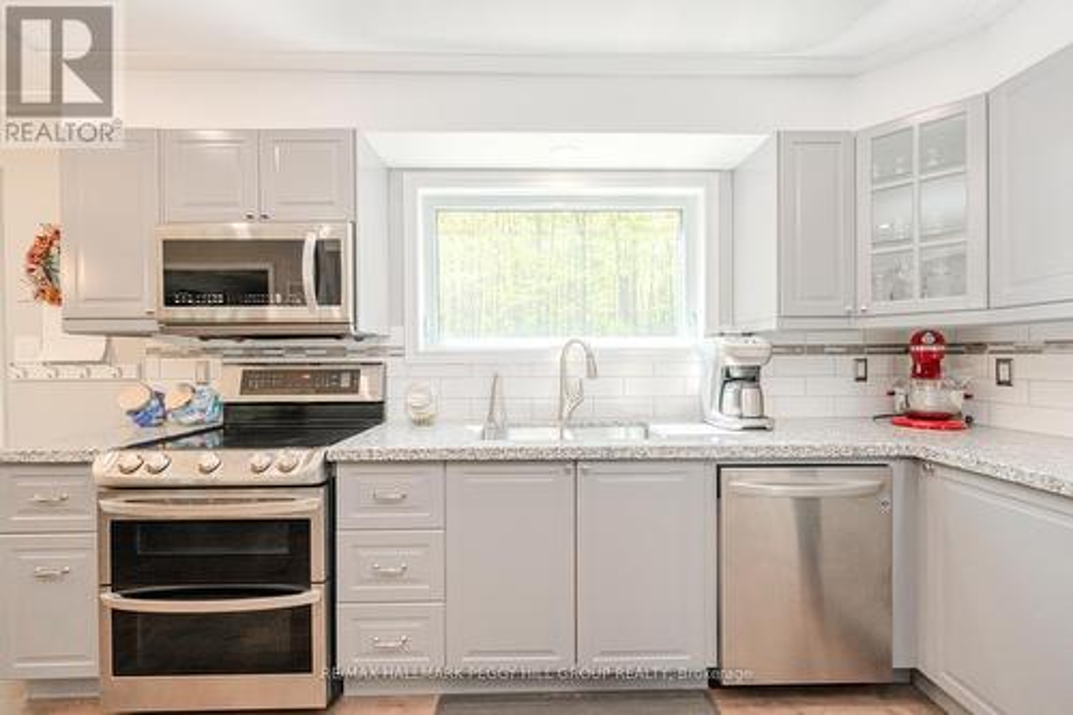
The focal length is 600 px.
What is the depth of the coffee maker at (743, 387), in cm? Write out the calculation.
Edge pixels: (739, 334), (739, 430)
True size ≈ 39.4 cm
Size in pixels = 430 − 334 = 96 px
Depth = focal length × true size ÷ size in pixels = 600 × 39.4 ÷ 96 = 246.2 cm
